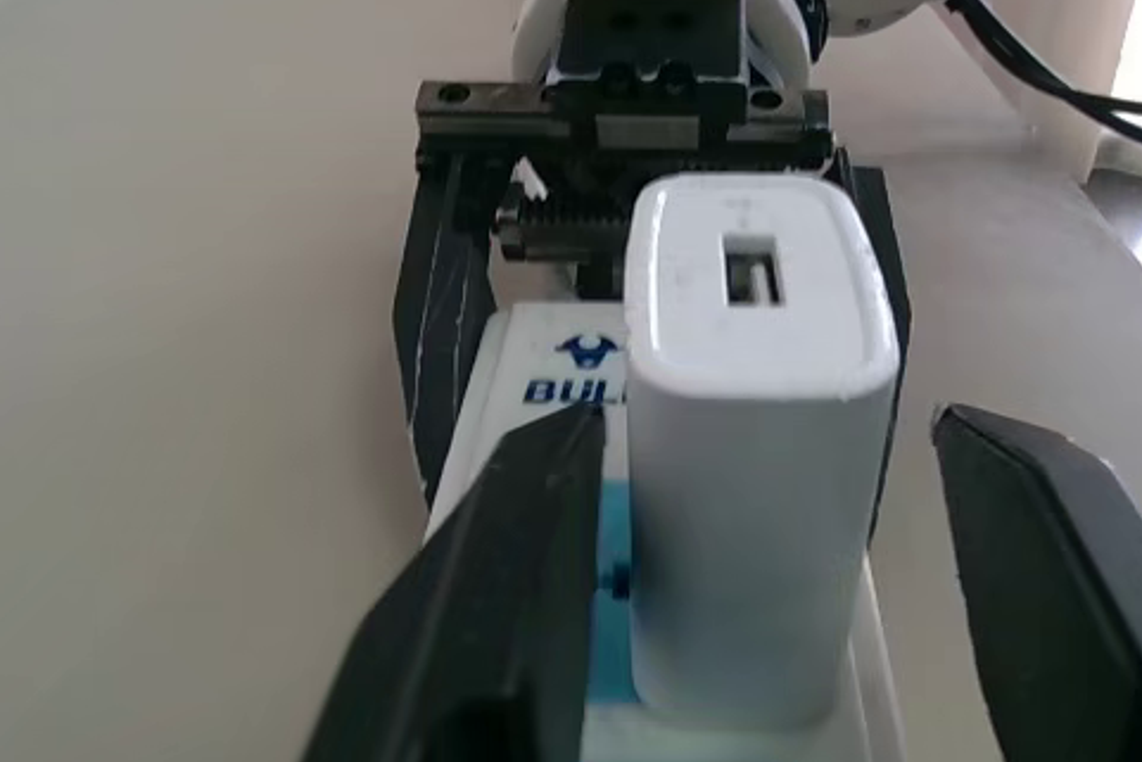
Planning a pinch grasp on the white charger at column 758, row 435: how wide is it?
About 0.023 m

